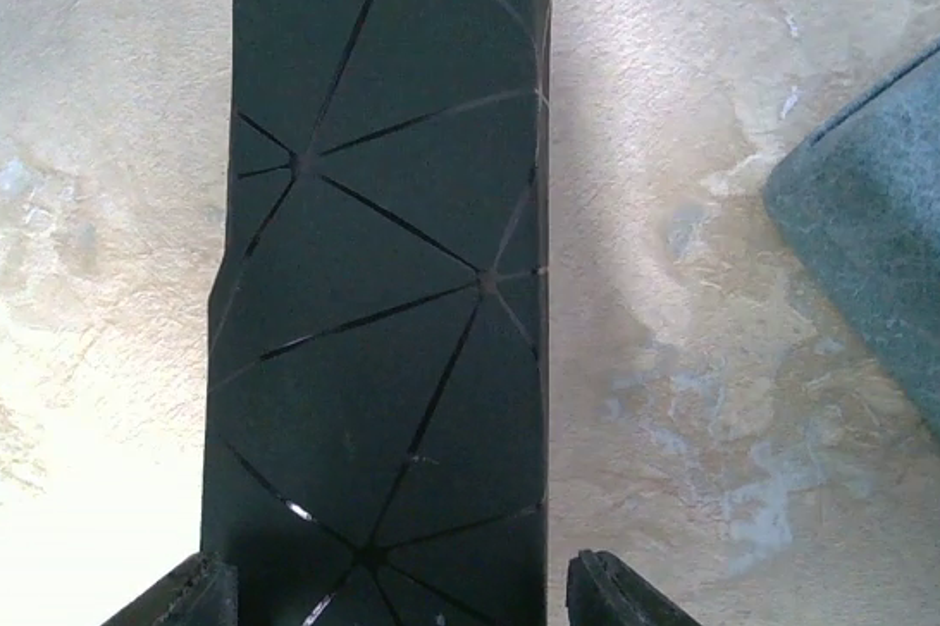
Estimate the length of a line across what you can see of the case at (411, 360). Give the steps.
True size ≈ 4.9 cm
Edge pixels: (209, 360), (545, 361)
Size in pixels = sqrt((545 - 209)^2 + (361 - 360)^2) = 336 px
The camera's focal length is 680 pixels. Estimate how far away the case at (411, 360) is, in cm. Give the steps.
Distance from the camera = focal length * true size / size in pixels = 680 * 4.9 / 336 = 9.9 cm
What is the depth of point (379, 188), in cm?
9.6
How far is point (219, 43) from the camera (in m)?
0.14
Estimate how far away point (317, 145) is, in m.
0.10
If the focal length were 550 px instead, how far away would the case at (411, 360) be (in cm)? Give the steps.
Distance from the camera = focal length * true size / size in pixels = 550 * 4.9 / 336 = 8.0 cm
